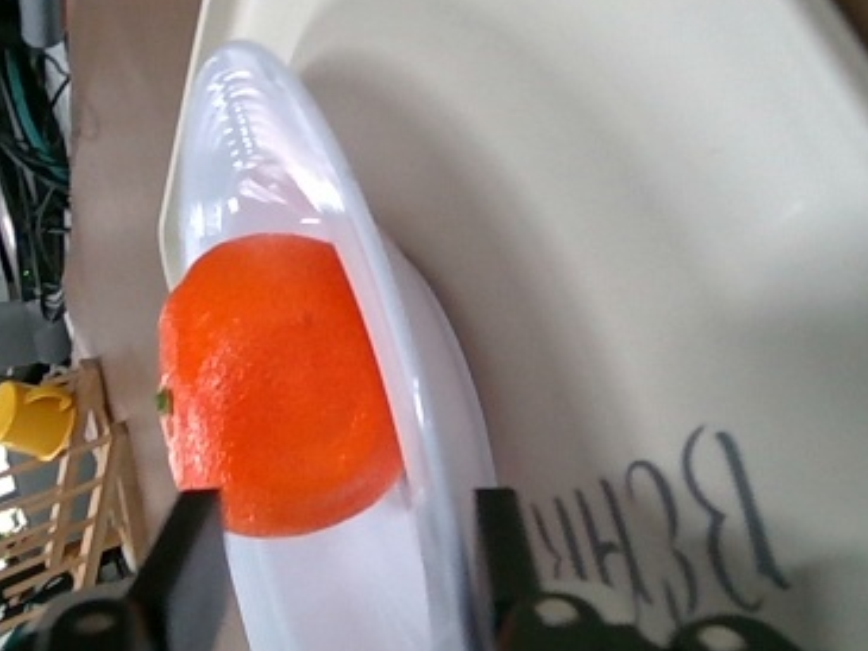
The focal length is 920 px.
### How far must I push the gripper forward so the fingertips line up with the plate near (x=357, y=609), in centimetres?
8.6 cm

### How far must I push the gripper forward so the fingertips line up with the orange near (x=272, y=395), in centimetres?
3.7 cm

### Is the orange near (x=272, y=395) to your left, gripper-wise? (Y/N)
Y

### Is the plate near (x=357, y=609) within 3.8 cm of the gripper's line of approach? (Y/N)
N

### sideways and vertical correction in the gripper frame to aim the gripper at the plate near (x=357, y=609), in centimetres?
left: 0.2 cm / down: 6.6 cm

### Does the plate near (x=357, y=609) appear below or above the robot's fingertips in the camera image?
below

